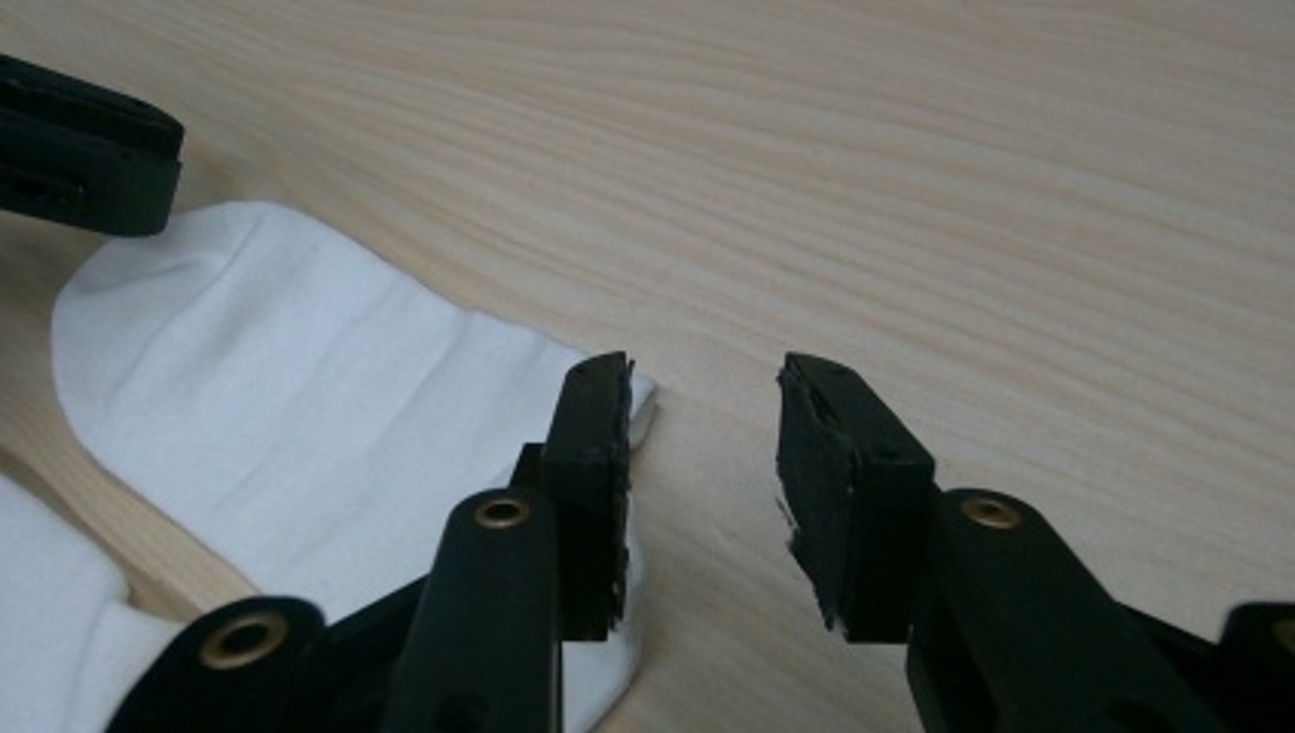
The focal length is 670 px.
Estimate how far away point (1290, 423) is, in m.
0.140
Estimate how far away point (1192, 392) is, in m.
0.146
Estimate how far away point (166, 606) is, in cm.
14.5
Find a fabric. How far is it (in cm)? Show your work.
Location: (288, 392)
Edges: (211, 547), (360, 249)
Apparent span = √((360 − 211)² + (547 − 249)²) = 333 px
True span ≈ 8.8 cm
Distance = focal length × true span ÷ apparent span = 670 × 8.8 ÷ 333 = 17.7 cm
